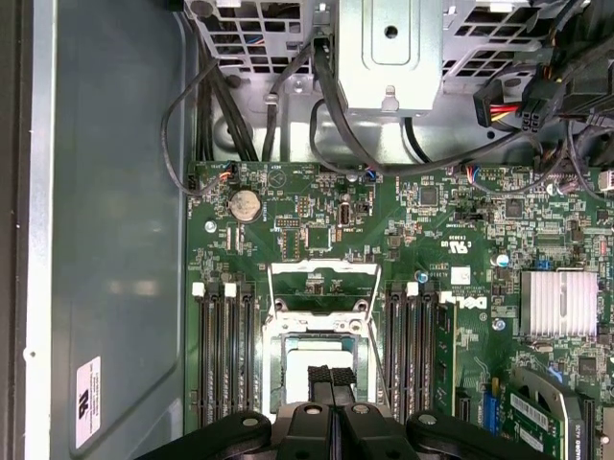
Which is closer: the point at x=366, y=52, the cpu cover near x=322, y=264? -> The point at x=366, y=52.
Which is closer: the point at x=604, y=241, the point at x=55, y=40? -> The point at x=55, y=40.
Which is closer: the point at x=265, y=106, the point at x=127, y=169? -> The point at x=127, y=169.
